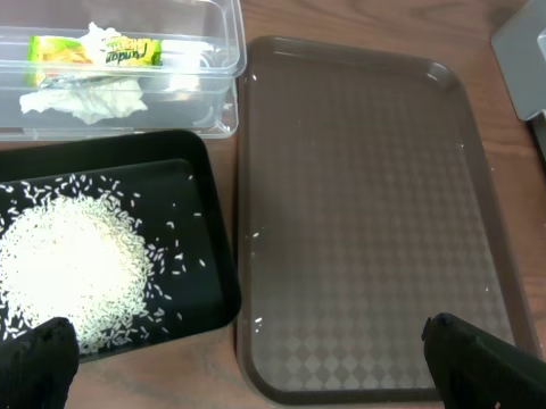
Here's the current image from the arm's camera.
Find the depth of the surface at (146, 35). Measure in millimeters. 408 mm
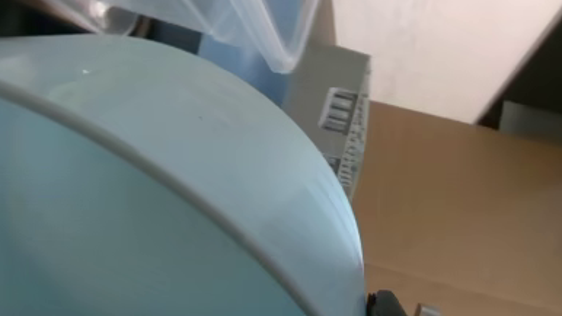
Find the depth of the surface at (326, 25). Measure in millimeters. 803 mm
